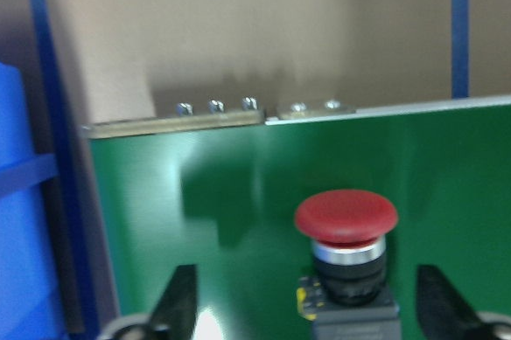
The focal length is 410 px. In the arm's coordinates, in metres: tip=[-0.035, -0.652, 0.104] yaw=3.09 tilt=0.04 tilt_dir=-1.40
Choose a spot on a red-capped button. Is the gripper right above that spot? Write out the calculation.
Red-capped button: at (334, 217)
Where the gripper would land: (306, 247)
Error right in the picture ≈ 0.012 m
Error up in the picture ≈ 0.018 m
Picture right, in the arm's axes = (cos(yaw), sin(yaw)) = (cos(3.09), sin(3.09)) = (-0.999, 0.052)
Picture up, in the arm's axes = (-sin(yaw), cos(yaw)) = (-0.052, -0.999)
Move = error right × picture right + error up × picture up = 0.012 × (-0.999, 0.052) + 0.018 × (-0.052, -0.999) = (-0.013, -0.017) m
Goal = tip + move = (-0.035, -0.652) + (-0.013, -0.017) = (-0.048, -0.669) m
Distance to move = √((-0.013)² + (-0.017)²) = 0.021 m
Lined up (within 0.02 m)? 0.021 ≥ 0.02, so no
